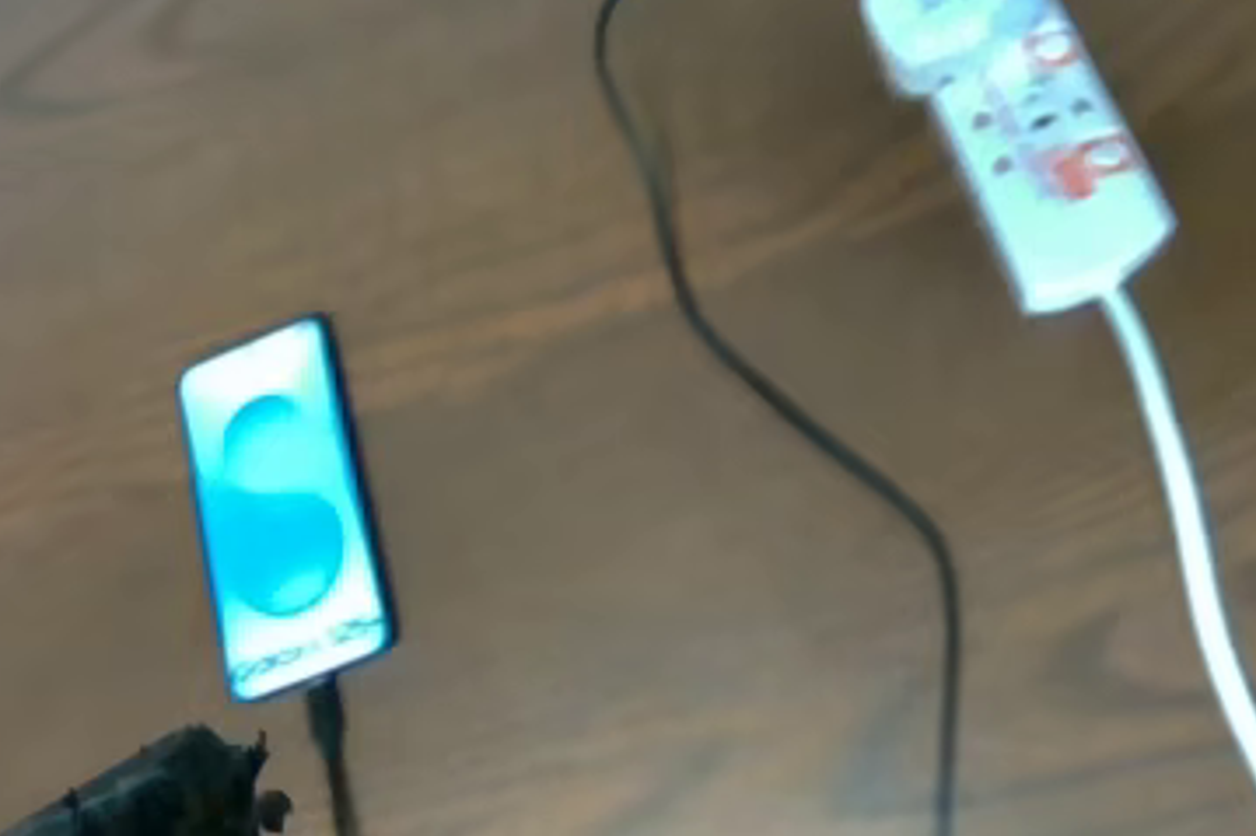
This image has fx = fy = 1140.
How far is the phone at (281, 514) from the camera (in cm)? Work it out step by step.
True size ≈ 15.5 cm
Edge pixels: (245, 345), (317, 677)
Size in the image = √((317 − 245)² + (677 − 345)²) = 340 px
Depth = focal length × true size ÷ size in the image = 1140 × 15.5 ÷ 340 = 52.0 cm
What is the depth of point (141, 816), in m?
0.08
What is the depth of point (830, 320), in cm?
48.2
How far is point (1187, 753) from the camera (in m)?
0.41
